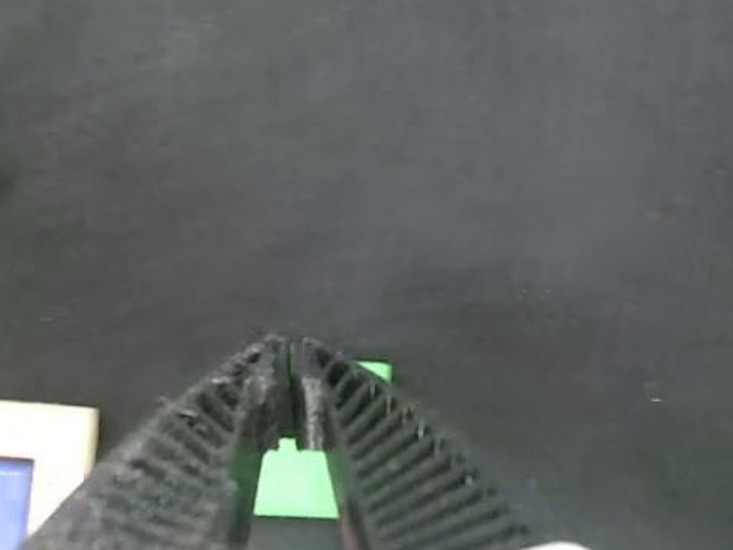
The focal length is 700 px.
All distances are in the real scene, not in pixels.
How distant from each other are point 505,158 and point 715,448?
0.091 meters

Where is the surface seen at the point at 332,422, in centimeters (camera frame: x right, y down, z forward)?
(-0.5, 2.3, 11.1)

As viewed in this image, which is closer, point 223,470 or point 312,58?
point 223,470

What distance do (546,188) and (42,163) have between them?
0.123 metres

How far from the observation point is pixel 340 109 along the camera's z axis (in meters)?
0.174

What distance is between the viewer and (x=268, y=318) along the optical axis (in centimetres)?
17.0

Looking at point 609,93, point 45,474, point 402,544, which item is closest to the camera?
point 402,544

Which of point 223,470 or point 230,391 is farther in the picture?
point 230,391

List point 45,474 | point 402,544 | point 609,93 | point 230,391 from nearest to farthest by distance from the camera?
point 402,544 → point 230,391 → point 45,474 → point 609,93

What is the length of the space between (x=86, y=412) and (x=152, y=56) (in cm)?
8.6

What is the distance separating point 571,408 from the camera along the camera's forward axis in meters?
0.178

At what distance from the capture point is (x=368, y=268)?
0.173 m

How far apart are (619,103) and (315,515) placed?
0.417 ft

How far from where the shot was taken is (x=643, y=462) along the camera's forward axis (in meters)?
0.180

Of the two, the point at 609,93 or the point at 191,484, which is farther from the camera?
the point at 609,93

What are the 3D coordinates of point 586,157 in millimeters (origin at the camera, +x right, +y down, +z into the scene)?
(56, -30, 181)

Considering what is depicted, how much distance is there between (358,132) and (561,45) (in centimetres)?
5.7

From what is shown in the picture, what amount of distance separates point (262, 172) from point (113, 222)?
0.037 metres

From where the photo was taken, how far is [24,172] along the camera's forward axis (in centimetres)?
16.4

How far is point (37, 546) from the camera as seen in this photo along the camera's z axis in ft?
0.268

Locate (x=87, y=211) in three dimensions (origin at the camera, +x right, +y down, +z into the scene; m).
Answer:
(-0.066, -0.015, 0.166)

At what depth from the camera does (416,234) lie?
175mm

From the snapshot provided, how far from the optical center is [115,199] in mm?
167
